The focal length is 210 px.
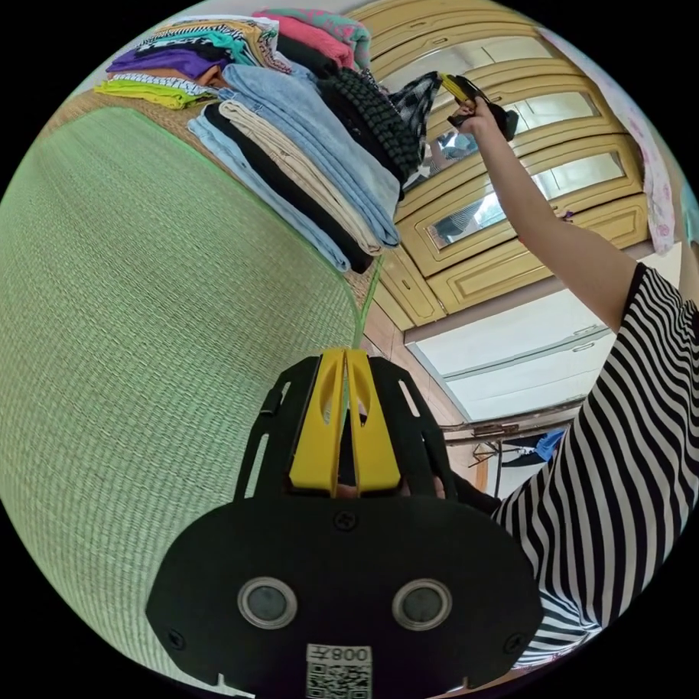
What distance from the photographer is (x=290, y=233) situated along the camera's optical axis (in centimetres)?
29.8

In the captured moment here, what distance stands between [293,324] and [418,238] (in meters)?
1.08

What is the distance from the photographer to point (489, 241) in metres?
0.94

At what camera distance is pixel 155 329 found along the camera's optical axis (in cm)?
14.1

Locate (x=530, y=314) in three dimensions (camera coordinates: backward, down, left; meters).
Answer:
(-1.071, -0.232, -1.141)

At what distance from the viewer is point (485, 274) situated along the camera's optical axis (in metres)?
1.08

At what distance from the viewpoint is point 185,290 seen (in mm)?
169

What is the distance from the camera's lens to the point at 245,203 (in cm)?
25.0

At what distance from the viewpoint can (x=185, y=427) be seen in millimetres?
139

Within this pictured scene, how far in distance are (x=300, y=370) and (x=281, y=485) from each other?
5.4 centimetres

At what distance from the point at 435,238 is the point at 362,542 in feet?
4.26

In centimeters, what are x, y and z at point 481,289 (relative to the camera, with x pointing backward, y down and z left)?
(-116.5, -37.7, -81.5)

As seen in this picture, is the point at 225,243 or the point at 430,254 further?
the point at 430,254

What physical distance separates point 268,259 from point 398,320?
1.35 metres

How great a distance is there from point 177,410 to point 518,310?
5.080 ft

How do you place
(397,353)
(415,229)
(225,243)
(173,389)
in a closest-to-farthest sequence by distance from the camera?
(173,389) → (225,243) → (415,229) → (397,353)

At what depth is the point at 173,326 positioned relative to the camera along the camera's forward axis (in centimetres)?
15.3

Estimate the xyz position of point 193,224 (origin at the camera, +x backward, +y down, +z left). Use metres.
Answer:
(-0.186, -0.148, 0.181)

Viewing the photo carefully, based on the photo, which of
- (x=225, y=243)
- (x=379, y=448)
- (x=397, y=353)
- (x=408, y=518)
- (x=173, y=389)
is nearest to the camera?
(x=408, y=518)

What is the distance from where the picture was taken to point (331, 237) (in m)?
0.32

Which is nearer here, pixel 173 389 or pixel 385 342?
pixel 173 389

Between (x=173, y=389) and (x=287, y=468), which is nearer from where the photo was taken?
(x=287, y=468)

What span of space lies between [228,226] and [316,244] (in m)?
0.14
